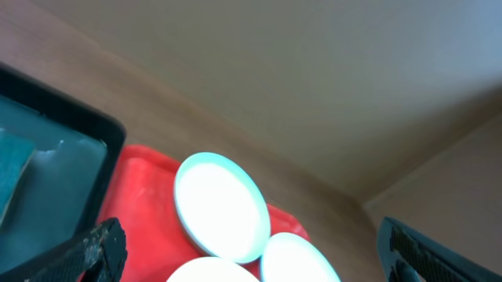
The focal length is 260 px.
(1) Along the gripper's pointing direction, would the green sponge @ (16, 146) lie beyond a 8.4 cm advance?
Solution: Yep
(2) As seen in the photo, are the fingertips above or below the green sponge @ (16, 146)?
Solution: Below
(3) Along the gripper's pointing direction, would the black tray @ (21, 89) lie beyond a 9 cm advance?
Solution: Yep
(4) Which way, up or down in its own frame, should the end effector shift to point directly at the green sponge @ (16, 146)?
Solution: Down
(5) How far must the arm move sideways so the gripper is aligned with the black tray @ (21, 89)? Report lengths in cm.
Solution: Left: 26.2 cm
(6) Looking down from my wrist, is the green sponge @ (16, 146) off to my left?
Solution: Yep
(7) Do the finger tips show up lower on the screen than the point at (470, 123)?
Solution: Yep
